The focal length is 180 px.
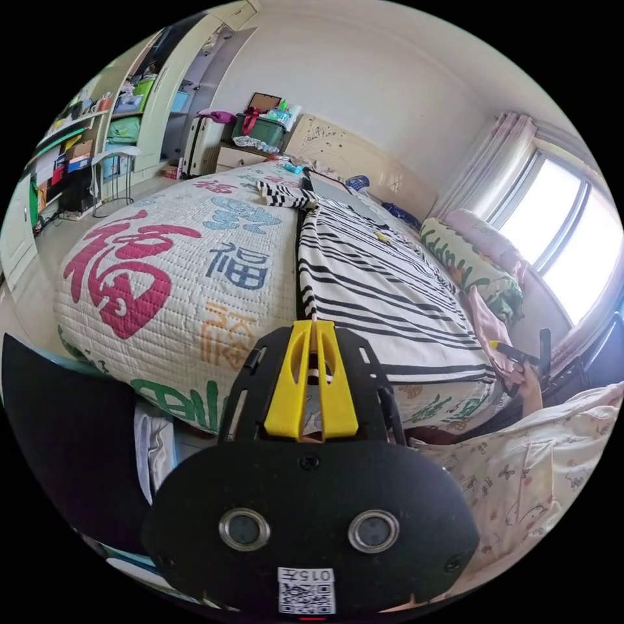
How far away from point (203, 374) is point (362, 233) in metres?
0.69

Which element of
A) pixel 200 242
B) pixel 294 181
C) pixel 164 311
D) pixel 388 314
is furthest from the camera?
pixel 294 181

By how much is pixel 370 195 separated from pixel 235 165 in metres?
2.02

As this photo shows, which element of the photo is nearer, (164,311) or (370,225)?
(164,311)

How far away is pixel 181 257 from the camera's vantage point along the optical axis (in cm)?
23.5

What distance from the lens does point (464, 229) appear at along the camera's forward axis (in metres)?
1.36

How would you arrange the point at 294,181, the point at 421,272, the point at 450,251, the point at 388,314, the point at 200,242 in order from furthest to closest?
1. the point at 450,251
2. the point at 294,181
3. the point at 421,272
4. the point at 388,314
5. the point at 200,242

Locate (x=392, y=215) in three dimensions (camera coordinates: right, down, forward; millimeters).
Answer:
(1107, -1447, 2186)

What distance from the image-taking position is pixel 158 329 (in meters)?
0.19

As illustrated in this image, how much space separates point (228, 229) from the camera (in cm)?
35.0

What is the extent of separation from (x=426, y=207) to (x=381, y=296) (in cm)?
350.7

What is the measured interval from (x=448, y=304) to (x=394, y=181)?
2894mm

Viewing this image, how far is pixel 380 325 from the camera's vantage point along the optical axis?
31.7 centimetres

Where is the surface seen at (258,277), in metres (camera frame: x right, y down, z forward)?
(-0.093, -0.069, 0.291)

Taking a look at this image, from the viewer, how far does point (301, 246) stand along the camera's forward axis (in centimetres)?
37.0

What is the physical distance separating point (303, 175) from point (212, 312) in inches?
69.85

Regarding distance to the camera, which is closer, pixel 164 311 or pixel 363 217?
pixel 164 311

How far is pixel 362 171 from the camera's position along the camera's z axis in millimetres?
2245

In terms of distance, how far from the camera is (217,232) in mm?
324

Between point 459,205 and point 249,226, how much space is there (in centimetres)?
302.4

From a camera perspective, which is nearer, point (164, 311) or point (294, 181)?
point (164, 311)

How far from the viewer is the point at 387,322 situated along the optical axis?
13.16 inches

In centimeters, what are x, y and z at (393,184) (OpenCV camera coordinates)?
(131.6, -221.1, 237.3)
